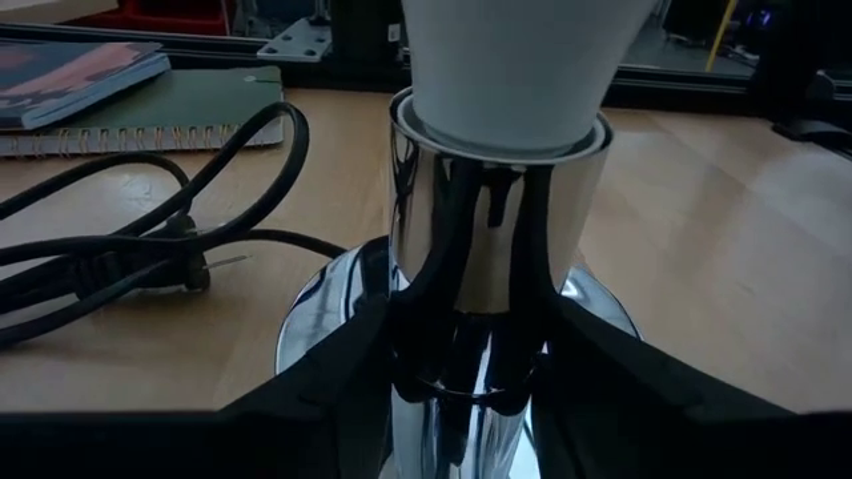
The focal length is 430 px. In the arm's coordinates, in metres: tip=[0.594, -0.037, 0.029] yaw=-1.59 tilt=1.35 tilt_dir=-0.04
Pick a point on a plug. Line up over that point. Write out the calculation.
Plug: pixel (133, 260)
Where the gripper would land: (447, 440)
Error right in the picture ≈ -0.121 m
Error up in the picture ≈ 0.052 m
Picture right, in the arm's axes = (cos(yaw), sin(yaw)) = (cos(-1.59), sin(-1.59)) = (-0.019, -1.000)
Picture up, in the arm's axes = (-sin(yaw), cos(yaw)) = (1.000, -0.019)
Move = error right × picture right + error up × picture up = -0.121 × (-0.019, -1.000) + 0.052 × (1.000, -0.019) = (0.054, 0.120) m
New position = tip + move = (0.594, -0.037) + (0.054, 0.120) = (0.648, 0.083) m
Distance to move = √(0.054² + 0.120²) = 0.132 m
Lined up before moving (within 0.02 m)? 0.132 ≥ 0.02, so no
